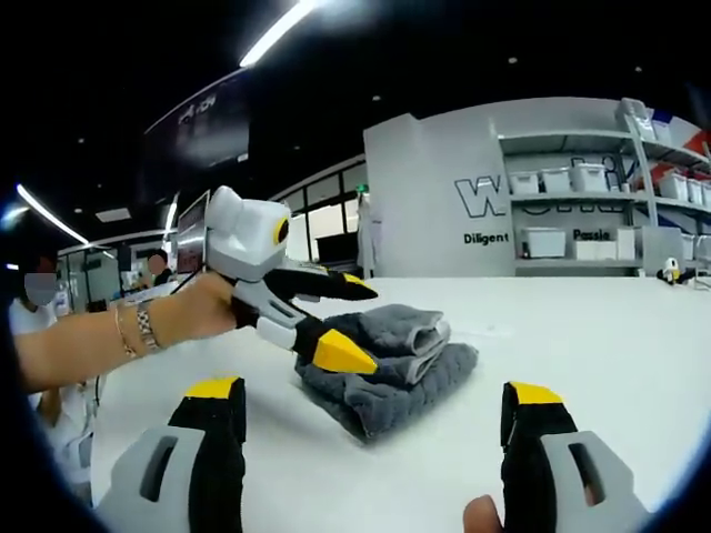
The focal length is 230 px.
Which is more close to camera, the towel at <389, 372> or the point at <216, 224>?
(A) the point at <216, 224>
(B) the towel at <389, 372>
(A) the point at <216, 224>

Along the optical axis, what's the offset from the point at <371, 469> to the point at <364, 265>?
(A) 4.1m
(B) 2.6m
(B) 2.6m

When you look at this picture and think about how far things are from the camera, which would you say is nearer, the point at <232, 319> or the point at <449, 197>?
(A) the point at <232, 319>
(B) the point at <449, 197>
(A) the point at <232, 319>

Is the point at <450, 157> in excess of 4m from the lens?
(A) No
(B) Yes
(A) No

Could you estimate how far the point at <496, 234> is from the camera?
(A) 1.6m
(B) 2.3m
(B) 2.3m

How far from the point at <449, 197> is the towel at <389, 372>?
(A) 2.7m
(B) 1.7m
(A) 2.7m

